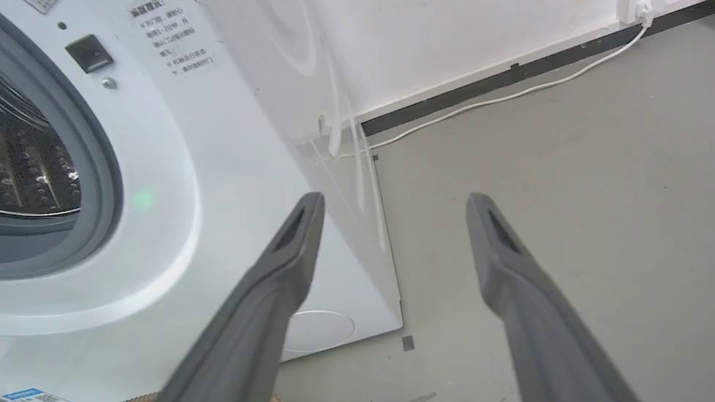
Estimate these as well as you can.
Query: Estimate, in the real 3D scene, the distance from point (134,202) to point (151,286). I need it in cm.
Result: 12.2 centimeters
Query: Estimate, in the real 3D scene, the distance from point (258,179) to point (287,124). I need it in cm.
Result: 5.3 centimeters
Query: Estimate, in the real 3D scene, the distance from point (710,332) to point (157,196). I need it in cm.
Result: 63.0 centimeters
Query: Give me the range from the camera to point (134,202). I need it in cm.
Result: 34.4 centimeters
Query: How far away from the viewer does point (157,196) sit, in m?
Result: 0.341 meters
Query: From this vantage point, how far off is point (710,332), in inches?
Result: 15.4 inches
